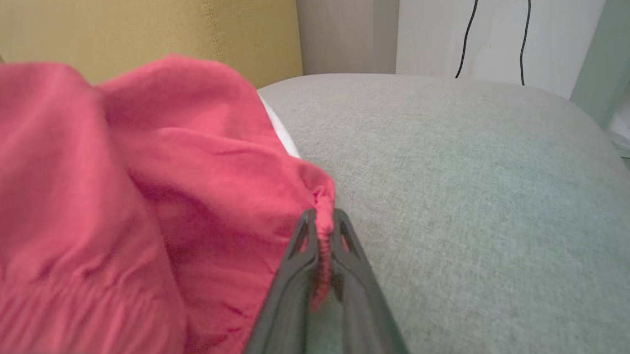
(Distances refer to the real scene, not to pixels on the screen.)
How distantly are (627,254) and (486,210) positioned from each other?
0.067m

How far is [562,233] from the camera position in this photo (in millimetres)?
129

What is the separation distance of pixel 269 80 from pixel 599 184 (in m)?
0.573

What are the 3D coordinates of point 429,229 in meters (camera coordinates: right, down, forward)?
(0.058, 0.026, 0.135)

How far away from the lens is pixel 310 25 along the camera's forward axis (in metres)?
0.728

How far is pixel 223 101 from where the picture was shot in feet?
0.459

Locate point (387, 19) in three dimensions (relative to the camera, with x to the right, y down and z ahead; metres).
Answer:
(0.186, -0.401, 0.713)

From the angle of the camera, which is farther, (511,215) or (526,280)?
(511,215)

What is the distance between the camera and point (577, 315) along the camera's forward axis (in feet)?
0.312

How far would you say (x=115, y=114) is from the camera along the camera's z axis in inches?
4.55

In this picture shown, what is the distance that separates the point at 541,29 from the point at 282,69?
64.4 centimetres

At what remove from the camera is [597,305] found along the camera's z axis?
98 millimetres

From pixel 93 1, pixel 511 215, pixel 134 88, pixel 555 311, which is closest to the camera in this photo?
pixel 555 311

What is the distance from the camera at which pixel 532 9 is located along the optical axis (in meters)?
0.651

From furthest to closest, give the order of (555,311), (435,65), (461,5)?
(435,65) → (461,5) → (555,311)

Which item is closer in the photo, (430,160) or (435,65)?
(430,160)

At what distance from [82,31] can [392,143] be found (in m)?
0.849

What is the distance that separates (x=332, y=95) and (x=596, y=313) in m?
0.289

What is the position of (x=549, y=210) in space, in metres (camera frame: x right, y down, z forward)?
(0.131, 0.019, 0.143)

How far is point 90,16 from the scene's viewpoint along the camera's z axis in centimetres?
63.2

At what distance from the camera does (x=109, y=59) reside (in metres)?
0.676

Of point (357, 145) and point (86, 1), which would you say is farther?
point (86, 1)

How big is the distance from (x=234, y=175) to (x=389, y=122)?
0.170 m
